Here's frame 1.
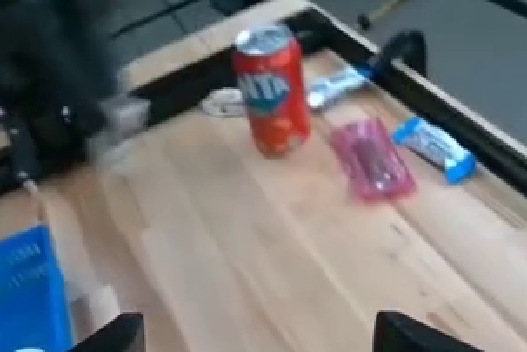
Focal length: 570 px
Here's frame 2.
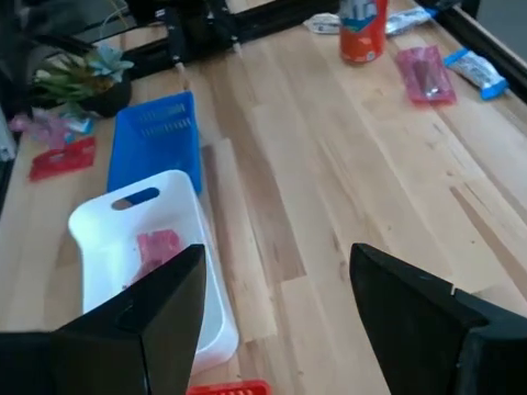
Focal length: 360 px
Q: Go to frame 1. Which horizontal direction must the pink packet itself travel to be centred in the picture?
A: left
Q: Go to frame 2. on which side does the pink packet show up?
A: right
